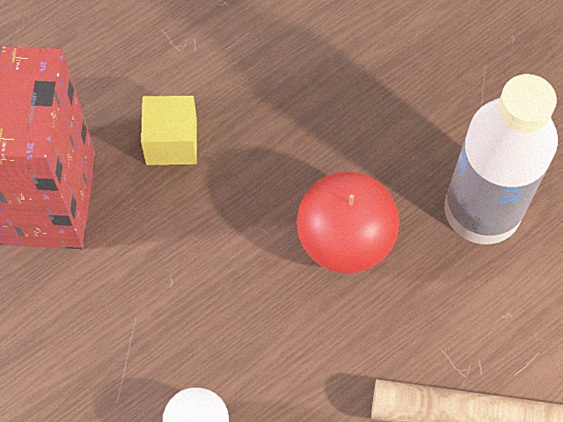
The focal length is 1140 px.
The cube at column 169, row 130 — depth?

From the lens, the cube at column 169, row 130 is about 75 cm away.

Would you say the spot at column 453, row 144 is behind the spot at column 500, row 109, depth-wise, from the camera's view? True or false?

true

How far do you reckon the spot at column 500, row 109 is from the bottle at column 502, row 161?

Taking depth into account, the spot at column 500, row 109 and the bottle at column 502, row 161 are 4 cm apart.

